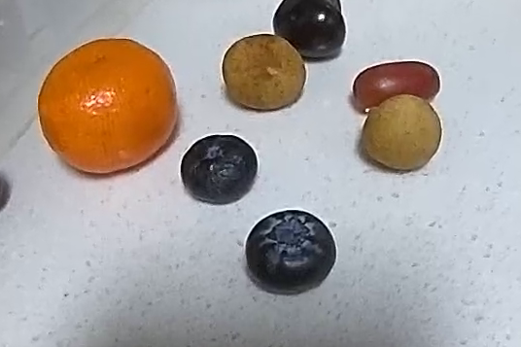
Q1. If the brown-yellow fruit at <262, 68> were turned to face the orange fruit at <105, 103>, would it be facing to the right or left in the photo?
A1. left

Q2. Suppose a detector swapped the horizontal pixel positions of the brown-yellow fruit at <262, 68> and the orange fruit at <105, 103>, with x growing rightward. Would the x-value it gives the orange fruit at <105, 103> be too large or too small?
A2. too large

